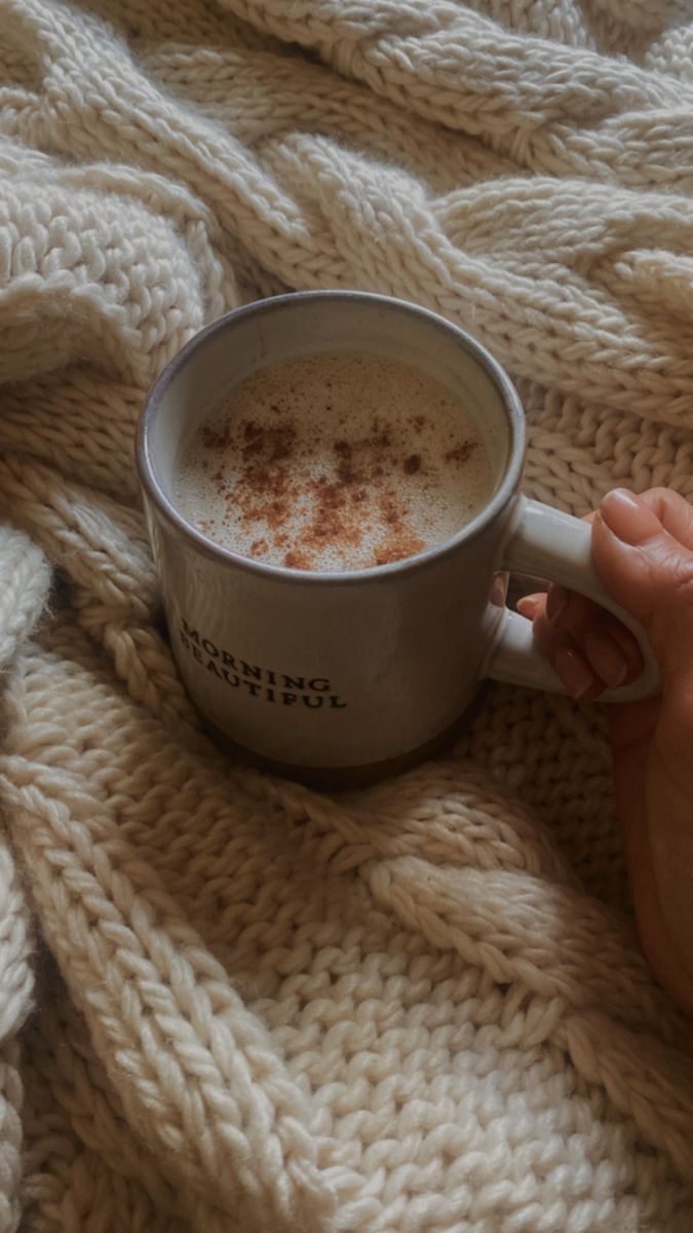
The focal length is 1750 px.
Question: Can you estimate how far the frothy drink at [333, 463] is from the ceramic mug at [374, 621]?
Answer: about 6.0 centimetres

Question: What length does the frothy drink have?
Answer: about 7.5 centimetres

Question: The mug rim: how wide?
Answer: about 8.6 centimetres

